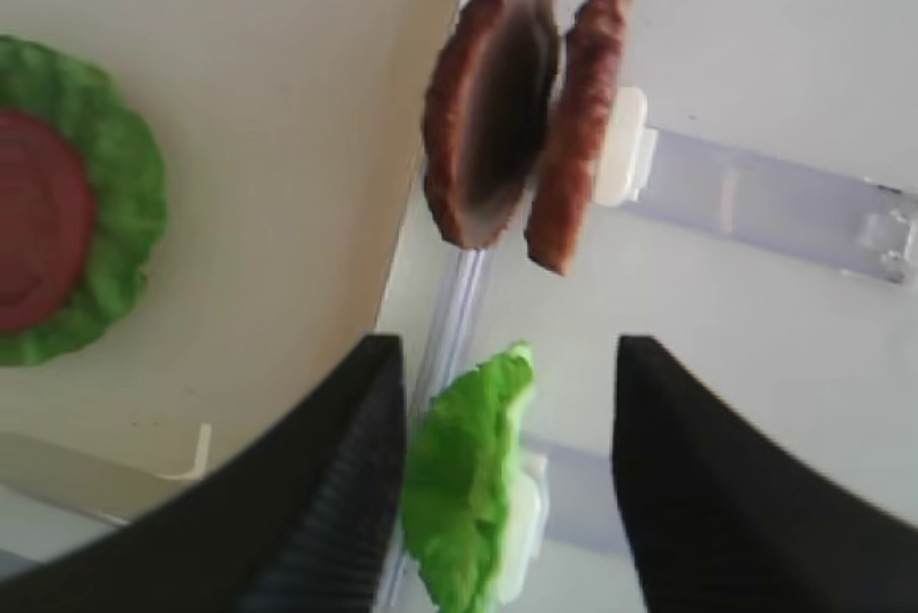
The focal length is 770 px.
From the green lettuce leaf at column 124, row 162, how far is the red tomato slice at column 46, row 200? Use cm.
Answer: 2.8 centimetres
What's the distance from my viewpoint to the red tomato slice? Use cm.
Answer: 27.5 centimetres
